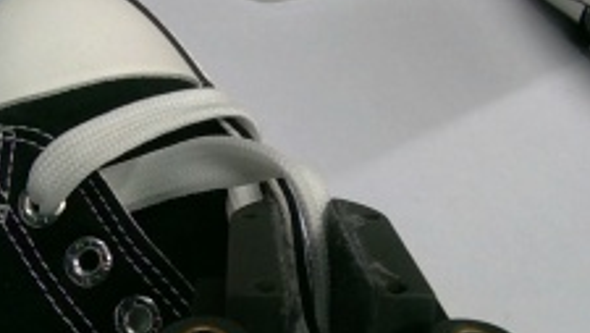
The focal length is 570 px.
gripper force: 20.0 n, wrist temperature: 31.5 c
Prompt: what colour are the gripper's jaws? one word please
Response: black

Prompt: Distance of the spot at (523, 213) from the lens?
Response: About 10 inches.

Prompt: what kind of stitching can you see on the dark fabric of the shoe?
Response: there are rows of pale, dashed-looking stitches running along the fabric.

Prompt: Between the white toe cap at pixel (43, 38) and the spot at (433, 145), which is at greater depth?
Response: The spot at (433, 145).

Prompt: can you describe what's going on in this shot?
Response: a dark sneaker with a pale toe and flat laces sits at the left on a light surface. a dark two-jawed gripper at the bottom has part of a lace between its jaws. something dark and shiny pokes in at the top right corner.

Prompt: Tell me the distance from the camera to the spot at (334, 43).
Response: About 10 inches.

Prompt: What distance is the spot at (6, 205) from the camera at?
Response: About 4 inches.

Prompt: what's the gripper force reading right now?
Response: 20.0 n

